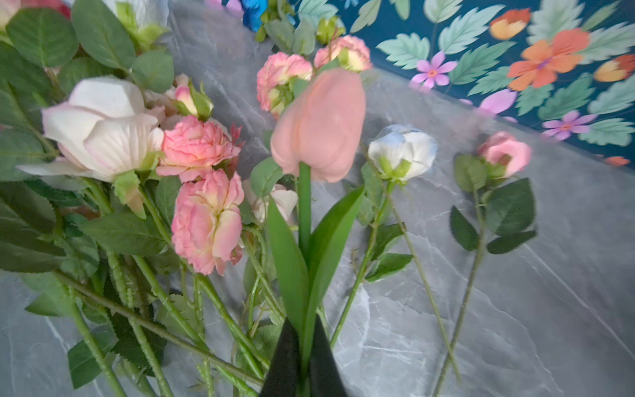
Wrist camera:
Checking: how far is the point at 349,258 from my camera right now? The point at 349,258 is at a depth of 25.0 cm.
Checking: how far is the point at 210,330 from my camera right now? The point at 210,330 is at a depth of 20.6 cm.
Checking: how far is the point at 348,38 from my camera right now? The point at 348,38 is at a depth of 27.1 cm.
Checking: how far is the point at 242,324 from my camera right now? The point at 242,324 is at a depth of 20.6 cm.
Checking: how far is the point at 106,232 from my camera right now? The point at 106,232 is at a depth of 15.9 cm.
